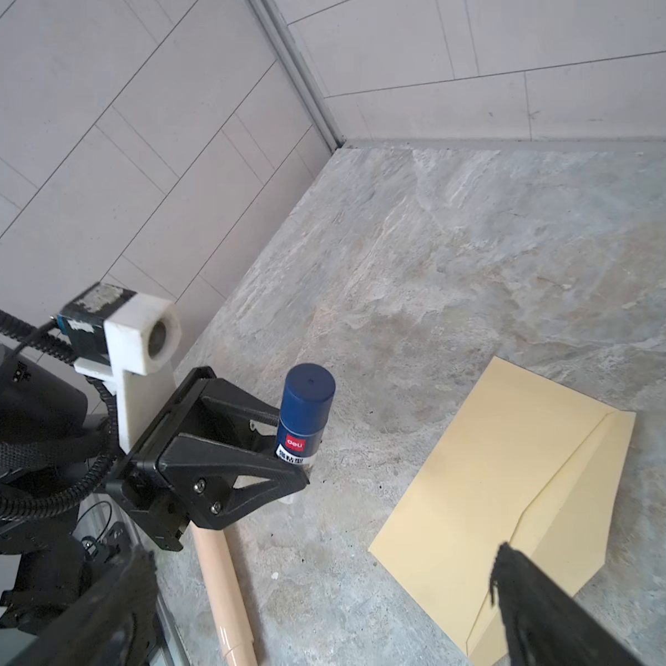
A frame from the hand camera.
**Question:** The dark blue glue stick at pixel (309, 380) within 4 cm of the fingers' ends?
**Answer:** No.

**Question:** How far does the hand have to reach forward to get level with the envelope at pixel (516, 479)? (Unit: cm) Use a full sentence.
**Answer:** The remaining forward travel before the fingers are even with the envelope at pixel (516, 479) is 18.1 cm.

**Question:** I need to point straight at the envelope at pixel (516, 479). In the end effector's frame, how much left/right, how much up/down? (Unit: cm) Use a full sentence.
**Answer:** In the gripper frame, pointing the fingers straight at the envelope at pixel (516, 479) calls for a shift of 17.1 cm to the right and 14.5 cm down.

